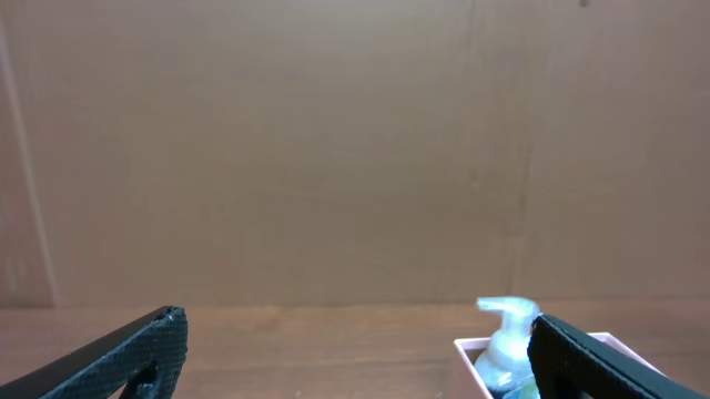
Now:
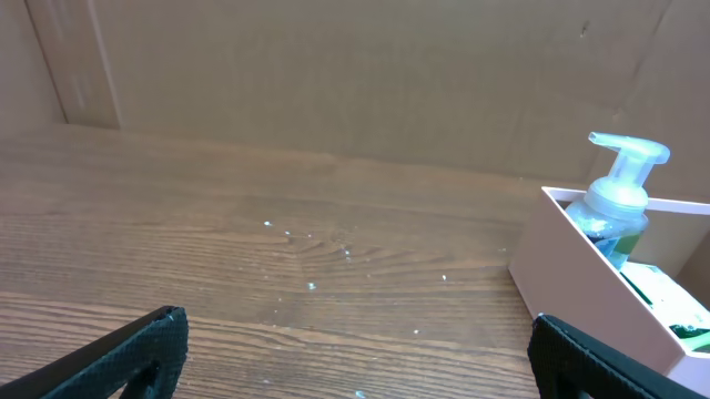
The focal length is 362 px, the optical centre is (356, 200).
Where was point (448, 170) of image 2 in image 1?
[386, 307]
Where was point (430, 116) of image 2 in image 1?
[362, 261]
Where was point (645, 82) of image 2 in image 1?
[532, 214]
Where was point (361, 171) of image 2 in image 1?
[303, 322]
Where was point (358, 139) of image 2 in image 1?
[299, 288]
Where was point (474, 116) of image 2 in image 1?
[400, 257]
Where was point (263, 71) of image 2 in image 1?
[204, 239]
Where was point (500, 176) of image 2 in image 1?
[434, 306]
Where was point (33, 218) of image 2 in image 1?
out of view
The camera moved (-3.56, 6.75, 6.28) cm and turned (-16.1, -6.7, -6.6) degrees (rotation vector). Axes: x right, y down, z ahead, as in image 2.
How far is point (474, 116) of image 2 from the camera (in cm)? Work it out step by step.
Same point in image 1: (400, 257)
Lens distortion: small
Corrected for the turn = (400, 257) rotated by (16.1, 6.7, 6.6) degrees = (442, 162)
Disparity in y = 162 - 116 = 46 px
Pixels from centre = 162 - 200 = -38 px
Depth = (focal length * move down - pixels from centre * move ahead) / disparity = (362 * 6.75 - (-38) * 6.28) / 46 = (2443.5 - (-238.64)) / 46 = 2682.14 / 46 = 58.3 cm
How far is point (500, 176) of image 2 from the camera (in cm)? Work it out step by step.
Same point in image 1: (434, 306)
Lens distortion: small
Corrected for the turn = (434, 306) rotated by (16.1, 6.7, 6.6) degrees = (468, 214)
Disparity in y = 214 - 176 = 38 px
Pixels from centre = 214 - 200 = 14 px
Depth = (focal length * move down - pixels from centre * move ahead) / disparity = (362 * 6.75 - 14 * 6.28) / 38 = (2443.5 - 87.92) / 38 = 2355.58 / 38 = 62.0 cm
